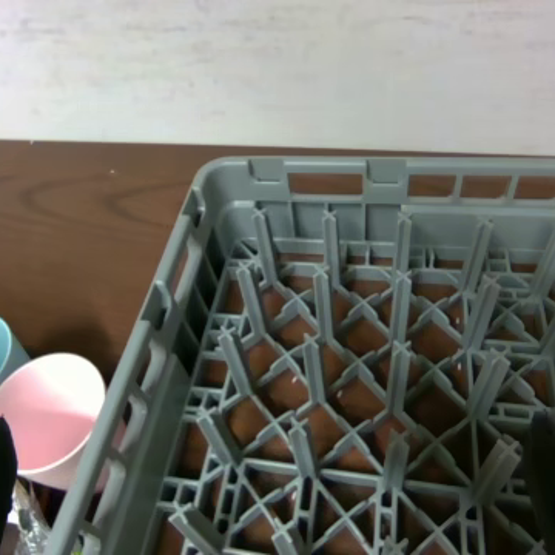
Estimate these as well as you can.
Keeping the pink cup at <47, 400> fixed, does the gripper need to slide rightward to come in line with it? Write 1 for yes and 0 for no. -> 0
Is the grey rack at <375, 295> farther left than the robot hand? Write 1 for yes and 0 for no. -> 0
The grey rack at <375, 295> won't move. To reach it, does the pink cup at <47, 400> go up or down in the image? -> up
